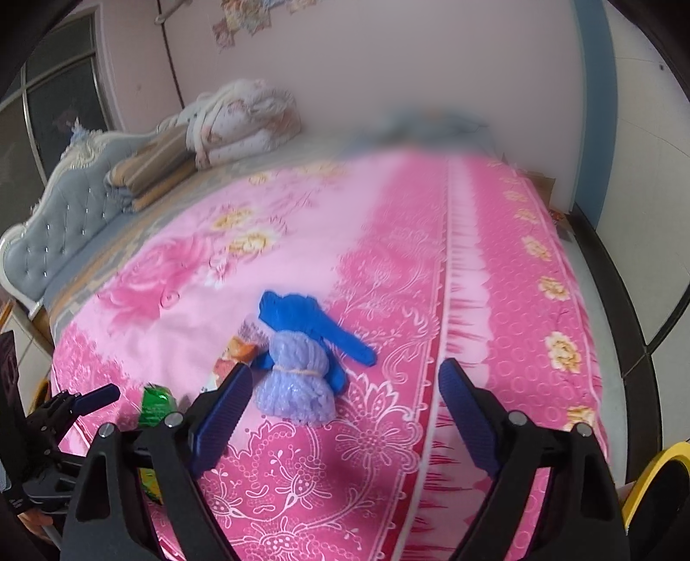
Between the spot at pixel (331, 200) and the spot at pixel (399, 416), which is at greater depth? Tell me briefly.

The spot at pixel (331, 200) is the more distant one.

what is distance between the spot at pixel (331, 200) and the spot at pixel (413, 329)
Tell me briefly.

Looks like 33.3 cm.

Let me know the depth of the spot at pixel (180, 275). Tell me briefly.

40.2 cm, roughly.

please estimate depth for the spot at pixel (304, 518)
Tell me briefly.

It's roughly 13.0 cm from the lens.

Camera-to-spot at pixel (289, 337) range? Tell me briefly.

The spot at pixel (289, 337) sits about 18.3 cm away.

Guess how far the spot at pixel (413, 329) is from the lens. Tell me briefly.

I'd say 24.8 cm.

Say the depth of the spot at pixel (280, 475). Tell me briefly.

15.7 cm or so.

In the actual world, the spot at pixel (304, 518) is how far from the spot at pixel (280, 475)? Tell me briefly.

Estimated: 3.8 cm.

